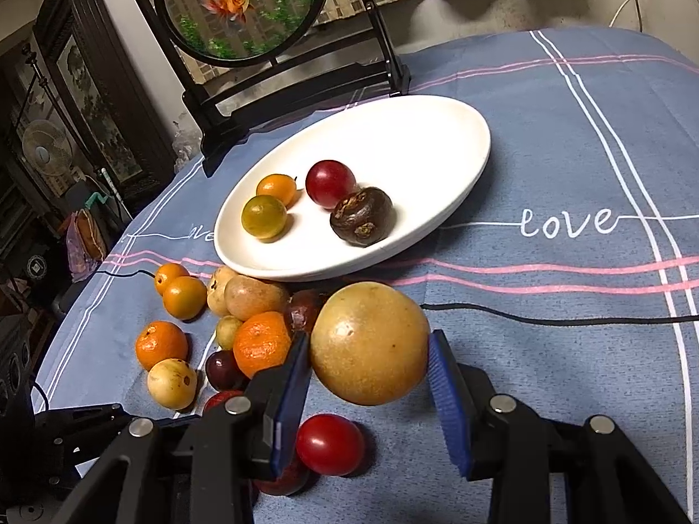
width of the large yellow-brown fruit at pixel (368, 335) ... 40 mm
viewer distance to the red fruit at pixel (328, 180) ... 266 mm
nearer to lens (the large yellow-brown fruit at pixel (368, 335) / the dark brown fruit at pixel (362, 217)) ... the large yellow-brown fruit
